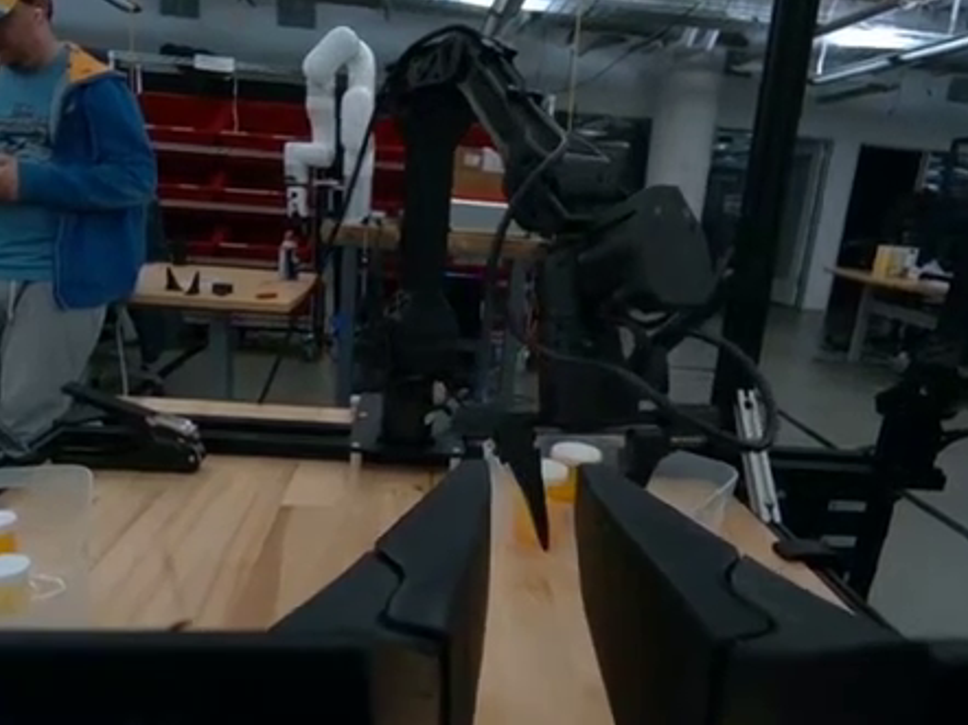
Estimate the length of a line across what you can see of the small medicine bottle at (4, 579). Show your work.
Actual span ≈ 3.3 cm
Edge pixels: (4, 555), (4, 614)
Apparent span = 614 − 555 = 59 px
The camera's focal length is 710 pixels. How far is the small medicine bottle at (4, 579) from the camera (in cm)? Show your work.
Distance from the camera = focal length × actual span / apparent span = 710 × 3.3 / 59 = 39.7 cm
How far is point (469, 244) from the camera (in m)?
2.28
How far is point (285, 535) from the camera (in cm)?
59.2
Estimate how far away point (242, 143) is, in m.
3.50
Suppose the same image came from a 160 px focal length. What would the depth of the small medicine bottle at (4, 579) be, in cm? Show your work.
Distance from the camera = focal length × actual span / apparent span = 160 × 3.3 / 59 = 8.9 cm
